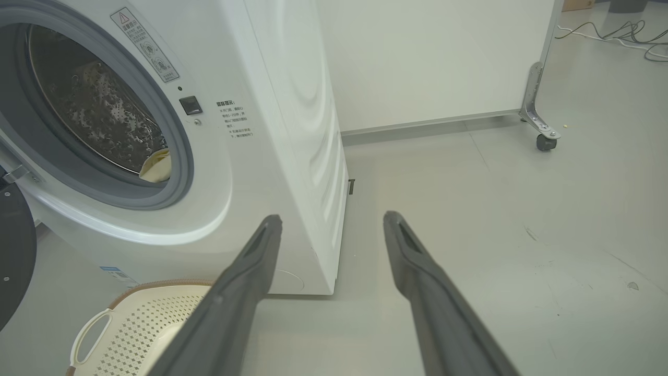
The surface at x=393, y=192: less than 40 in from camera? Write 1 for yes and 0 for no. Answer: 1
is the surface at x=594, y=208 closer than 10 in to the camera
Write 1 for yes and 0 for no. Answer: 0
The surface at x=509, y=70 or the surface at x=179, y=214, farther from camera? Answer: surface at x=509, y=70
